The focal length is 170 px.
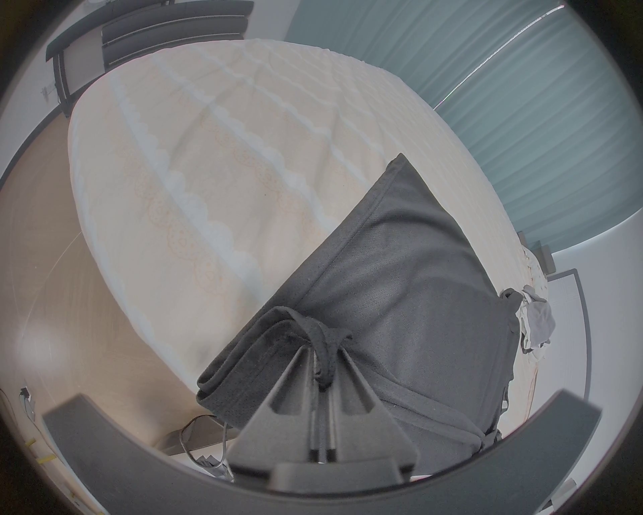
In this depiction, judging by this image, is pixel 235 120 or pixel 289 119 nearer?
pixel 235 120

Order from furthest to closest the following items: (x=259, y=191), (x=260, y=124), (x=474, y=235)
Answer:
(x=474, y=235) → (x=260, y=124) → (x=259, y=191)

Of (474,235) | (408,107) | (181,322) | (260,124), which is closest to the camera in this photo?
(181,322)

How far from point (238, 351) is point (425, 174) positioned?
35.3 centimetres

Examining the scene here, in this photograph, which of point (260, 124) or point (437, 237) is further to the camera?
point (437, 237)

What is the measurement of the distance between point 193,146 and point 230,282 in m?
0.12

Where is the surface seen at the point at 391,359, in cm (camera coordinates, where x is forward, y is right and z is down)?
(12.4, 5.8, 8.3)

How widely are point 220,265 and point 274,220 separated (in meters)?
0.05

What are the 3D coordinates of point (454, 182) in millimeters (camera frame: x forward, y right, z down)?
(333, 323, -182)

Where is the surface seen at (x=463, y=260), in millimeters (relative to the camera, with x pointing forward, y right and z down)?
(224, 223, 3)

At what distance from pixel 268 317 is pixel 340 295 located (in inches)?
2.06

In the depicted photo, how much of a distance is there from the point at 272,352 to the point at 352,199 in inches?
5.67

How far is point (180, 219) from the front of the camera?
0.09 meters

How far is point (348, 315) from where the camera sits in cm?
12.0

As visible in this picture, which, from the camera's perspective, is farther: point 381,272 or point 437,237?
point 437,237

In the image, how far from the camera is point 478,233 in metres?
0.31

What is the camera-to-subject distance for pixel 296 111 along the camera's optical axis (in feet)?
0.56

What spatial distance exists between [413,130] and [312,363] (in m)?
0.48

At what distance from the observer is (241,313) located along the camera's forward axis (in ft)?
0.31

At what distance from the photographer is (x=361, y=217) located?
0.15 metres

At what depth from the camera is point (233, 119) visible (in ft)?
0.43

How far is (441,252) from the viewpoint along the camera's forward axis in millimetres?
196

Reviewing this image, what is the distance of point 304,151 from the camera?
0.499ft
